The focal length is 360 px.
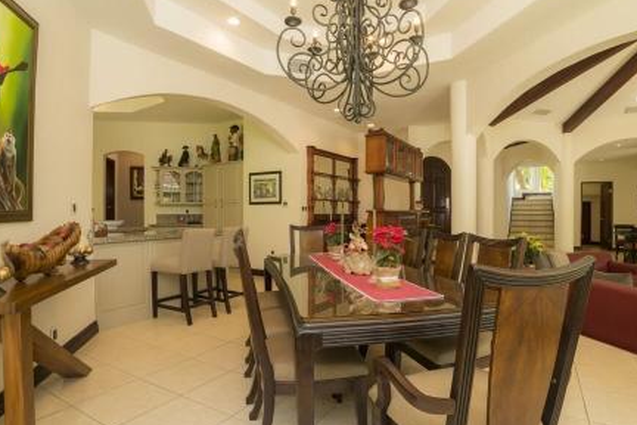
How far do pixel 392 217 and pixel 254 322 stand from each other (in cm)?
336

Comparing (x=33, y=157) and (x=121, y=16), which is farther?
(x=121, y=16)

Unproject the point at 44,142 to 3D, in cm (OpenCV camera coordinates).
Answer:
(-190, -49, 254)

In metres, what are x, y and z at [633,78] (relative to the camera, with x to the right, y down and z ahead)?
(5.11, -2.17, 5.61)

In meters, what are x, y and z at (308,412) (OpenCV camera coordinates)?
(-0.04, 0.78, 1.41)

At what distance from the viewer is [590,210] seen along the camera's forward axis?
11.8 metres

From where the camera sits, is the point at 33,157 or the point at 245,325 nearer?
the point at 33,157

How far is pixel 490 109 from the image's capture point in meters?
3.89

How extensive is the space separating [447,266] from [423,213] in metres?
3.75

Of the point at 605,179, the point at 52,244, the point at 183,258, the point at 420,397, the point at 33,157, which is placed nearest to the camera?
the point at 420,397

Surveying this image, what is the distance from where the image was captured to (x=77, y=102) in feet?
9.64

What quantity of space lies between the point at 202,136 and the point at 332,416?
20.4 feet

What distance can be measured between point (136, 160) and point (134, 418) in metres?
6.76

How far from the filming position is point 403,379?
117 centimetres

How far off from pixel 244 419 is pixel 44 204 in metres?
2.01

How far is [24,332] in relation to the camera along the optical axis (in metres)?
1.69

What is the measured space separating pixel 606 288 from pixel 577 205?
927 cm

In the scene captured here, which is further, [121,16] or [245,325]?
[245,325]

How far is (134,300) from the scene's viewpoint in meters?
3.77

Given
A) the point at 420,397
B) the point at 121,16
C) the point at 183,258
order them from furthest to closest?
the point at 183,258 → the point at 121,16 → the point at 420,397

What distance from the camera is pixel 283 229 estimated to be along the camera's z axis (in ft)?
19.6

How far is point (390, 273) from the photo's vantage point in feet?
6.35

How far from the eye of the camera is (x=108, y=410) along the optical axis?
213 cm
